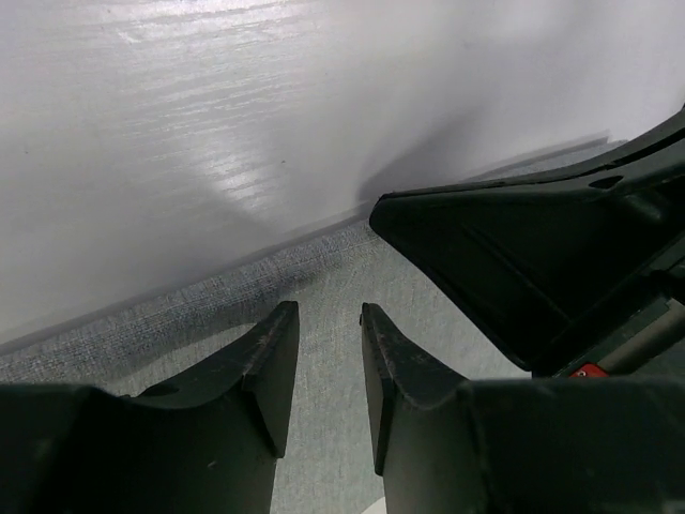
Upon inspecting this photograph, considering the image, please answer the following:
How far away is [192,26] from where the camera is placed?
0.347 ft

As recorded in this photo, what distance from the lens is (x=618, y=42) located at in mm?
239

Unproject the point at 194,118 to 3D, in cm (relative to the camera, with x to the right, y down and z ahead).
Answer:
(-4.2, -4.0, 11.6)

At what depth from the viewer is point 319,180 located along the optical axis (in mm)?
153

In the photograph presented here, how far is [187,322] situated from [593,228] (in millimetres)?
133

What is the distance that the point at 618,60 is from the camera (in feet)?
0.817

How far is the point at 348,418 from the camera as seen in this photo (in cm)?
23.8

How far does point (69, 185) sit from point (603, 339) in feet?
0.506

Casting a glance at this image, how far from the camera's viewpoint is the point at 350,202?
0.551 feet

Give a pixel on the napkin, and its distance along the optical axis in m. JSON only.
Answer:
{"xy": [215, 311], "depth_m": 0.149}

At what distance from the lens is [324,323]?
7.37 inches

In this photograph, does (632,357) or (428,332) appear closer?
(632,357)

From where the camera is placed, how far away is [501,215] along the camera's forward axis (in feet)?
0.441

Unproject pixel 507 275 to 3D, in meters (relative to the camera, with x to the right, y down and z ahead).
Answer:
(0.055, 0.004, 0.141)

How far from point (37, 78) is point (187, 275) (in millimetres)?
67

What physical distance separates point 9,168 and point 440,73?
0.477 feet

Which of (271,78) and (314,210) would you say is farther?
(314,210)

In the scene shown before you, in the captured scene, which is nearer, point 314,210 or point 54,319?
point 54,319
